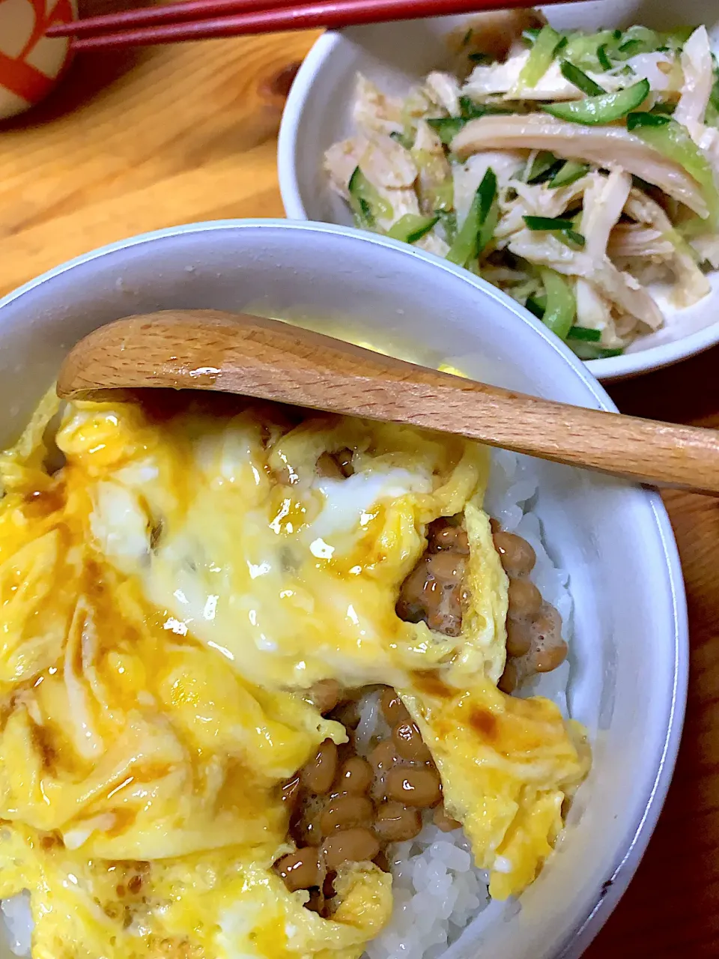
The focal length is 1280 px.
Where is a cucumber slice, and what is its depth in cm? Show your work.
Position in the image: (601, 106)
Edge pixels: (545, 112), (648, 95)
Size in pixels = √((648 - 545)² + (112 - 95)²) = 104 px
Actual size ≈ 2.5 cm
Depth = focal length × actual size / size in pixels = 1280 × 2.5 / 104 = 30.8 cm
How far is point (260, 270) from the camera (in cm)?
25.9
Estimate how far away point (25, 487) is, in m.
0.257
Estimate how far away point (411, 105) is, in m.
0.329
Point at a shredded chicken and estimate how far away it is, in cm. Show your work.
Position in the image: (582, 150)
Edge pixels: (469, 123), (695, 180)
Size in pixels = √((695 - 469)² + (180 - 123)²) = 233 px
Actual size ≈ 5.6 cm
Depth = focal length × actual size / size in pixels = 1280 × 5.6 / 233 = 30.8 cm
